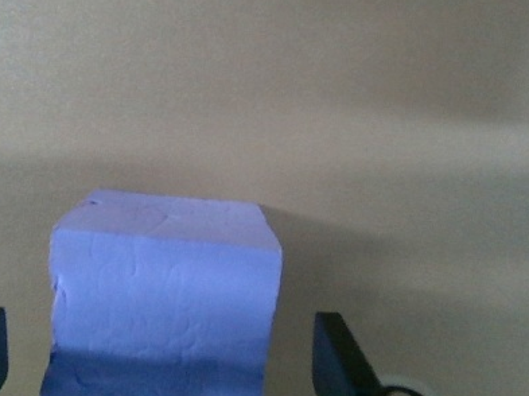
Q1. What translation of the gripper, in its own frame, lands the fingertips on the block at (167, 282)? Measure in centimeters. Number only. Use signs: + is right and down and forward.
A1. 0.4, -3.1, -3.4

